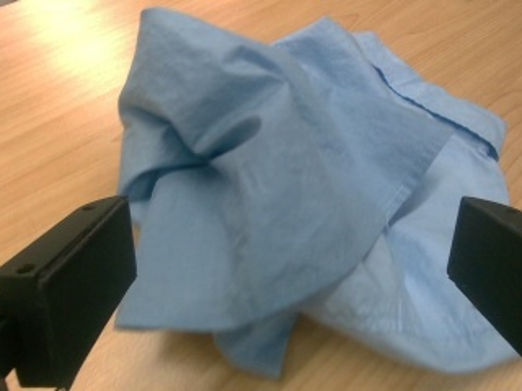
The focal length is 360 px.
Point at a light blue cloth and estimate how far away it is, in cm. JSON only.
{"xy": [289, 134], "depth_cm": 15.8}
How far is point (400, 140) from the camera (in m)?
0.201
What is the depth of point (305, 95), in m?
0.180
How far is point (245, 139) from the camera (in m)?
0.167
